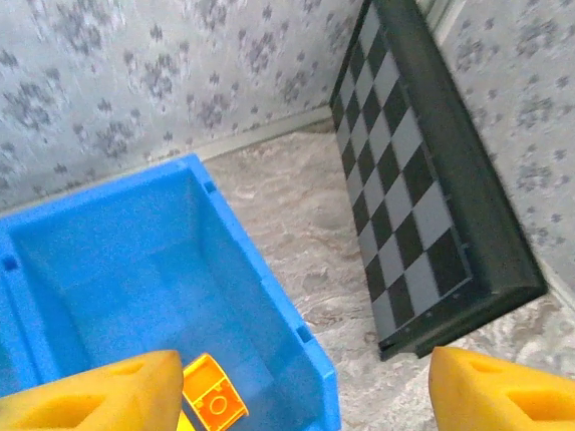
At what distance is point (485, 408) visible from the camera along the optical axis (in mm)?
65

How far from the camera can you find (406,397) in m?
0.361

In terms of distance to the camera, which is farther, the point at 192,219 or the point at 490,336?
the point at 490,336

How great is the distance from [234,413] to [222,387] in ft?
0.075

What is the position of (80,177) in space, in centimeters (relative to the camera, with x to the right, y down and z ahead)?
(-22.7, -4.1, 43.7)

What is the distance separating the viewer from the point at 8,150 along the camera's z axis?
36.3cm

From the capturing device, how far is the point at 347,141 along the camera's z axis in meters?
0.485

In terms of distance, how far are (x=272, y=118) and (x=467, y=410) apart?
50.1cm

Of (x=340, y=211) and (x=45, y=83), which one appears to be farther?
(x=340, y=211)

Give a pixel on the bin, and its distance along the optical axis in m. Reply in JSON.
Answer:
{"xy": [274, 303], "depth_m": 0.271}

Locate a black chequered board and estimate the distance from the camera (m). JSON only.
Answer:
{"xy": [424, 182], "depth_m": 0.307}

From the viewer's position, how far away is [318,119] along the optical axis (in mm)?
543

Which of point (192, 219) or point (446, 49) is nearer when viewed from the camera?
point (192, 219)

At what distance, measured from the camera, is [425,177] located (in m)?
0.306

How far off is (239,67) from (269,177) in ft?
0.419

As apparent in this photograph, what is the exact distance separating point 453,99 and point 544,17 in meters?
0.223

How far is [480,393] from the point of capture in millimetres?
67

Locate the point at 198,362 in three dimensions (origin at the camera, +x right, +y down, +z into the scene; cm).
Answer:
(-6.7, 11.1, 29.6)

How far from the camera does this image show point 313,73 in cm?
51.6
